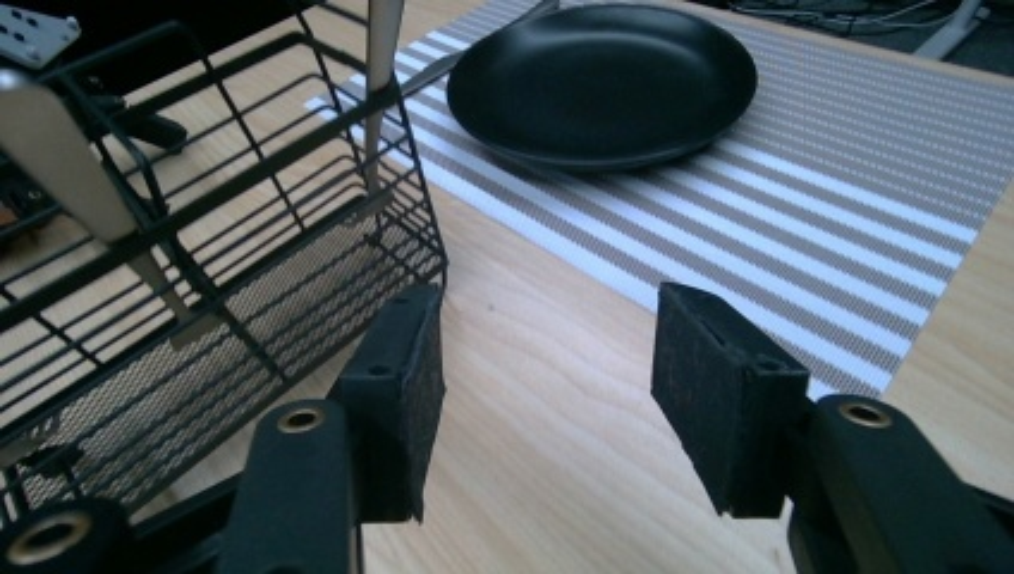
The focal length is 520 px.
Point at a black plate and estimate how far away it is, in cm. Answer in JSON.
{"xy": [606, 82], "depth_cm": 39.0}
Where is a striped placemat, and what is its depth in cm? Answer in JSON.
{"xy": [838, 180], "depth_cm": 31.0}
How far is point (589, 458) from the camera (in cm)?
22.3
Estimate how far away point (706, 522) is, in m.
0.202
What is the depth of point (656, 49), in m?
0.401
